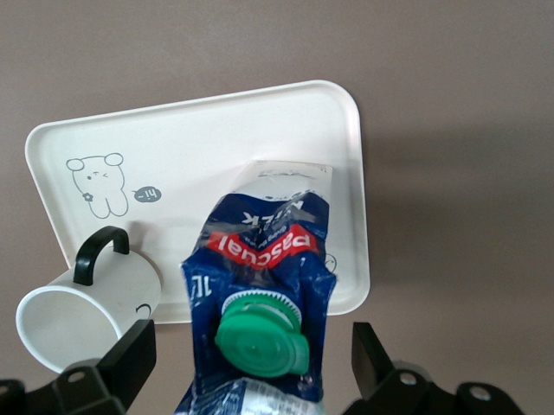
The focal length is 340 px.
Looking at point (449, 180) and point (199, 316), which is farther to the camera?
point (449, 180)

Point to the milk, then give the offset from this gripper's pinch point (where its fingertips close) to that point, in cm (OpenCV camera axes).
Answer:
(260,251), offset (0.3, -4.0, -1.1)

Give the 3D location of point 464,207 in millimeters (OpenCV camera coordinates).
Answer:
(163, -1, 293)

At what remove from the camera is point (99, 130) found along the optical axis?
0.997 feet

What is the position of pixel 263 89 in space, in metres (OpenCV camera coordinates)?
(-0.013, -0.098, 0.274)

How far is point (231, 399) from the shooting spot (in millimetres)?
131

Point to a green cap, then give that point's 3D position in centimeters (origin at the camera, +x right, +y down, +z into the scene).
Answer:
(260,340), at (-0.6, 4.6, 11.8)

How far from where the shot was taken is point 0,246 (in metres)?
0.361

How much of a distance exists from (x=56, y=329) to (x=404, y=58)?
0.383 m

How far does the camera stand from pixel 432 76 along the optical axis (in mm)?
262

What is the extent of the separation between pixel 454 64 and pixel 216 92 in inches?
7.50

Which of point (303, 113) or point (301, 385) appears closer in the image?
point (301, 385)

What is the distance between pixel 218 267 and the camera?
0.418 ft

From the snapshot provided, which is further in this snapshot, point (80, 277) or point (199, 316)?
point (80, 277)

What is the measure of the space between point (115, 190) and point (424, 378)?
1.005 feet

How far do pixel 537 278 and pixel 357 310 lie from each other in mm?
167

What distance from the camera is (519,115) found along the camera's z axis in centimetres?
26.4

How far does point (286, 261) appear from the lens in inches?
5.24

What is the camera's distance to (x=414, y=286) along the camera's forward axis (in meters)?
0.323
